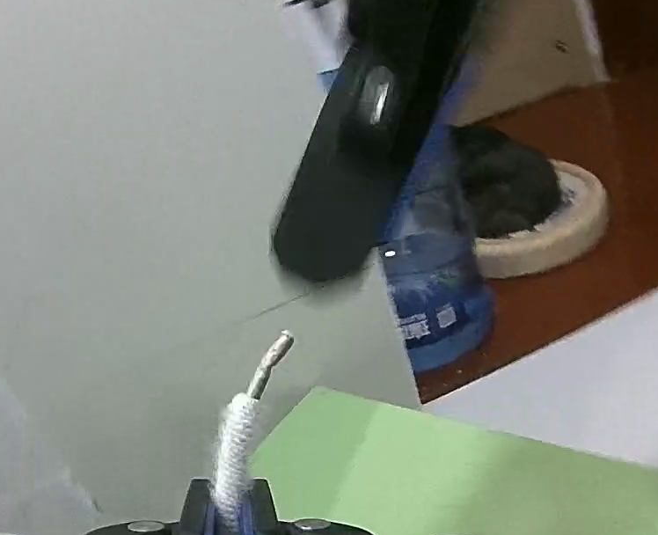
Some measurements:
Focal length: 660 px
[request] depth from camera for the surface at (48, 213)
Answer in centimeters. Tell me briefly.
[reply] 38.6 cm from the camera.
[request] Okay, how far behind the surface at (96, 301) does the surface at (463, 345) sit? Answer in centimeters. Tell me briefly.
[reply] The surface at (463, 345) is 58.0 cm farther back.
[request] Compute the depth of the surface at (444, 211) in camera coordinates. Answer in centimeters. Tell me briefly.
[reply] The camera is 93.8 cm from the surface at (444, 211).
[request] At what distance from the camera does the surface at (181, 63) appear? Answer in centimeters. Tell me briefly.
[reply] About 37.7 cm from the camera.
[request] How far from the camera would you say the surface at (230, 216) is? Answer in centimeters. Tell me briefly.
[reply] Roughly 42.1 cm.
[request] From where this photo was taken, how far away is the surface at (280, 420)? Answer in centimeters. Tell me briefly.
[reply] 48.9 cm.
[request] What distance separates the surface at (96, 301) from the surface at (444, 211)? Answer in centimeters. Tell me briefly.
[reply] approx 62.2 cm
